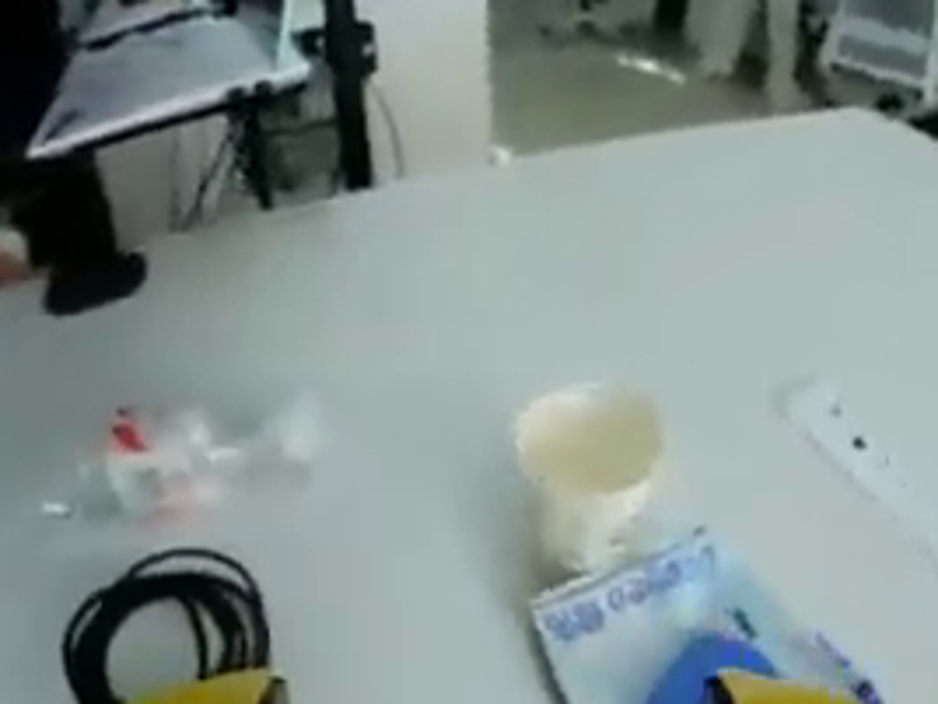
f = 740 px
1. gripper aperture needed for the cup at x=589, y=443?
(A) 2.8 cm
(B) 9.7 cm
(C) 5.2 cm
(C)
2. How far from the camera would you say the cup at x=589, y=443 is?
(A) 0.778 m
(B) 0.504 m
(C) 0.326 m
(C)
